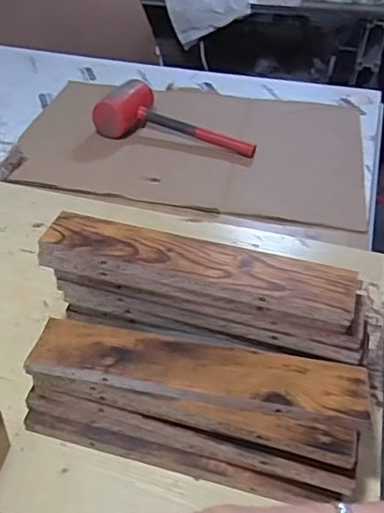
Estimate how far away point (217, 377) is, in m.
0.52
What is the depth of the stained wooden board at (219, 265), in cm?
55.7
